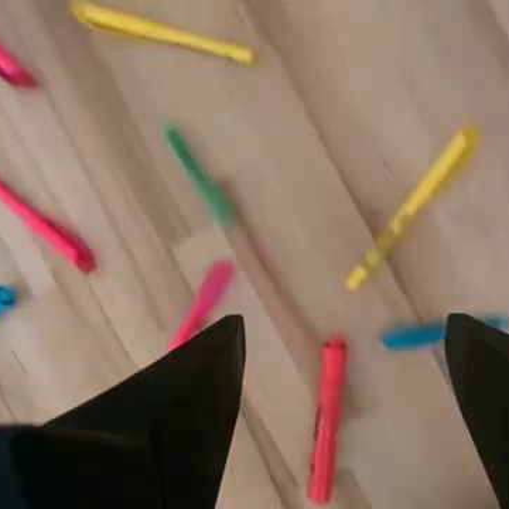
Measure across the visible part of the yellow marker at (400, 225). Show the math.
Actual size ≈ 13.7 cm
Endpoints: (351, 290), (474, 129)
Size in pixels = sqrt((474 - 351)^2 + (290 - 129)^2) = 203 px
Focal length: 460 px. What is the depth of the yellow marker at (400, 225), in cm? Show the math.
Depth = focal length * actual size / size in pixels = 460 * 13.7 / 203 = 31.0 cm
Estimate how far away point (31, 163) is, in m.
0.34
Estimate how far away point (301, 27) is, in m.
0.31
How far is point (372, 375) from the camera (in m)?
0.33
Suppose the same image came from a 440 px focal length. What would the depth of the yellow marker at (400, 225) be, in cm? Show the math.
Depth = focal length * actual size / size in pixels = 440 * 13.7 / 203 = 29.7 cm
